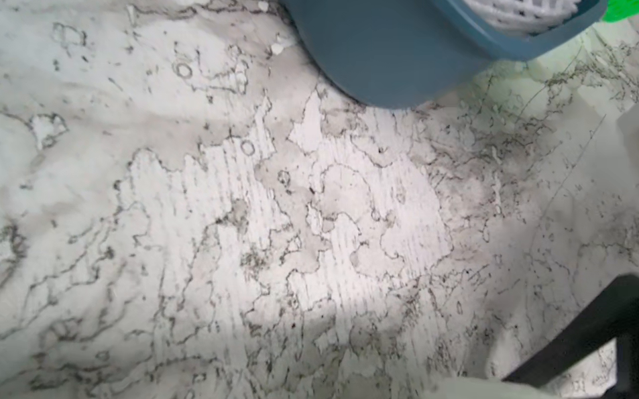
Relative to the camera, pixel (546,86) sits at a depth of 11.7 inches.
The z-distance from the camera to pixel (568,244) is 10.1 inches.
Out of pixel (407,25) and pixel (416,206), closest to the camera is pixel (407,25).
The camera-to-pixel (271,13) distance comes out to 6.9 inches.
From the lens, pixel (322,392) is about 5.6 inches away.
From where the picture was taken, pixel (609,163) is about 12.7 inches away.
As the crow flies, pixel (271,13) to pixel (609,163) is 10.6 inches.
